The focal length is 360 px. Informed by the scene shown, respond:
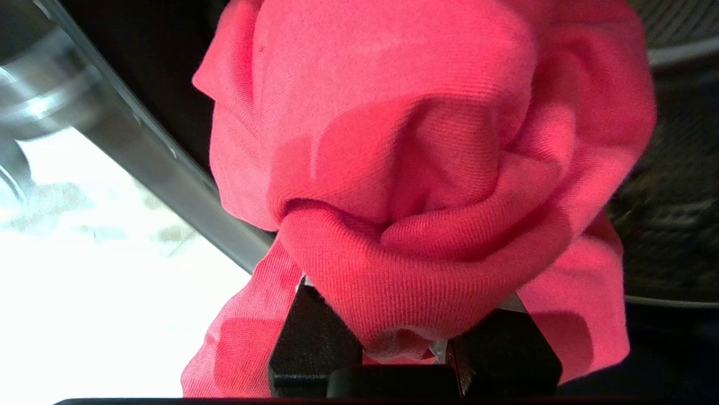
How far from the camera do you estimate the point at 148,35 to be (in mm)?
235

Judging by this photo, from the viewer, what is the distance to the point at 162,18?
238 mm

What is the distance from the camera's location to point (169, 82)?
0.259 m

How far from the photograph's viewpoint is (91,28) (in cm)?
20.9

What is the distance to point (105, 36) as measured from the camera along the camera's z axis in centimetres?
21.6

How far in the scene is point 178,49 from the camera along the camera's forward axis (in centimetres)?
25.5
